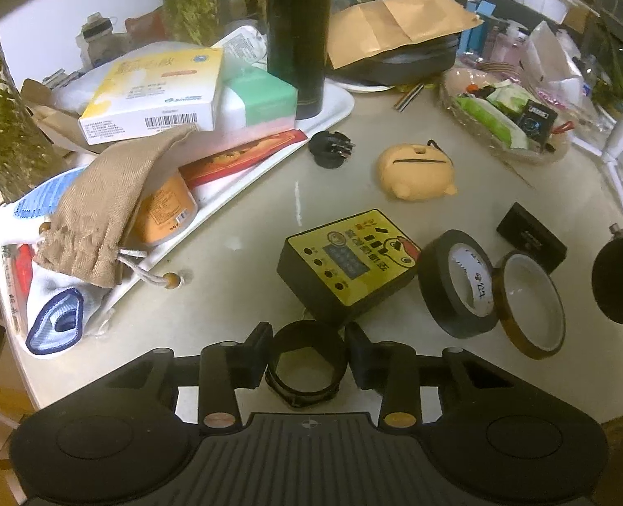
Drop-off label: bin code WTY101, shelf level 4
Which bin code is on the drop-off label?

The bin code is WTY101.

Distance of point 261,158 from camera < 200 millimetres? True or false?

False.

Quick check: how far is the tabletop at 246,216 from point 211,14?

~259 millimetres.

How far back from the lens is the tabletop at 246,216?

~241 millimetres.

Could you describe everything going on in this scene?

A black gripper reaches over a cluttered pale table, with a dark ring-shaped object between its jaws. Nearby are a black box with a yellow top, two rolls of tape, a small dark block and a small orange-tan case shaped like an animal. A white tray on the left holds boxes and a drawstring pouch, and more items, including a basket of mixed things, crowd the back.

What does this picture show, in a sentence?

It shows a black gripper over a messy light-coloured table strewn with tape rolls, boxes, a drawstring pouch and other small items.

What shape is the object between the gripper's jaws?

A round ring

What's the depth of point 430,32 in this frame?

~269 millimetres.

